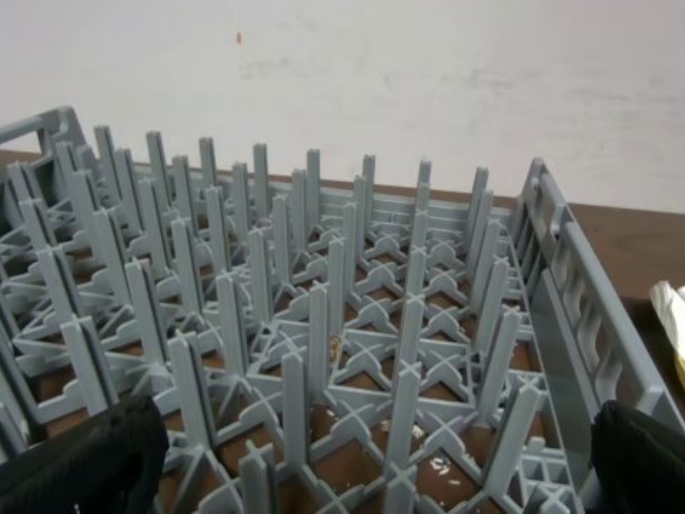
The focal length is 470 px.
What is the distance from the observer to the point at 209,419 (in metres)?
0.25

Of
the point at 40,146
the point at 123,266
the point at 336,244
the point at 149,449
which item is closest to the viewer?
the point at 149,449

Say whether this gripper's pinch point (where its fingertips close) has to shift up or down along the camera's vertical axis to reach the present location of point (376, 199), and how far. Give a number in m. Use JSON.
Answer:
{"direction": "up", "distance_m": 0.096}

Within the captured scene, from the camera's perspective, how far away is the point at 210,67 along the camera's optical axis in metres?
0.56

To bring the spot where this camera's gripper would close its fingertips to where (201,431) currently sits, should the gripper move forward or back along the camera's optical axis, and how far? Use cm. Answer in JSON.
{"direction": "forward", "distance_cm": 15.3}

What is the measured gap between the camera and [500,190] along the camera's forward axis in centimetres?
59.6

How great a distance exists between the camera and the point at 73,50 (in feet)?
1.87

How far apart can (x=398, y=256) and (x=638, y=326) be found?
0.702 feet

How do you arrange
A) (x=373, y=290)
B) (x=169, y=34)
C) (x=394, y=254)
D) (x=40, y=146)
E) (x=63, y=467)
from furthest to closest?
(x=169, y=34) > (x=40, y=146) > (x=394, y=254) > (x=373, y=290) > (x=63, y=467)

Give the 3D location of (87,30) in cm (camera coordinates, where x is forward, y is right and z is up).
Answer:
(55.8, -29.4, 26.2)

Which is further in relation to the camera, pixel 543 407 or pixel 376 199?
pixel 376 199

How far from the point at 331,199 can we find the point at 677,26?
1.387 feet

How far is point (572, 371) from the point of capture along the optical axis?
10.48 inches

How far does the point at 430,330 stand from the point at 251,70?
387 millimetres

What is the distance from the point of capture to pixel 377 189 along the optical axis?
589 mm

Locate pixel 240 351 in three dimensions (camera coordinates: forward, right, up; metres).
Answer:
(0.293, -0.063, -0.059)

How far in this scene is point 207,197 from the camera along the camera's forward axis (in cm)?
38.8

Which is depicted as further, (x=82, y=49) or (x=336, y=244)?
(x=82, y=49)

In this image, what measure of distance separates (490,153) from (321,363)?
0.40 m

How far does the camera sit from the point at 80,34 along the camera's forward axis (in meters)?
0.56

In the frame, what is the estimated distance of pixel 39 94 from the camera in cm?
60.3

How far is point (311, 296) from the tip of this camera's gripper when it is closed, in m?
0.16

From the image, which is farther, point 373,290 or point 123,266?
point 373,290

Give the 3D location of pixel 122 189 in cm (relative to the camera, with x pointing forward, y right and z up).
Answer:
(45.5, -20.8, 6.4)

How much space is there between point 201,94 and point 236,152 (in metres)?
0.08

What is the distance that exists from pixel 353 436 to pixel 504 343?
0.10m

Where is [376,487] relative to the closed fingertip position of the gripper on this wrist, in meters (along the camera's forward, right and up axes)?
(0.146, 0.011, -0.087)
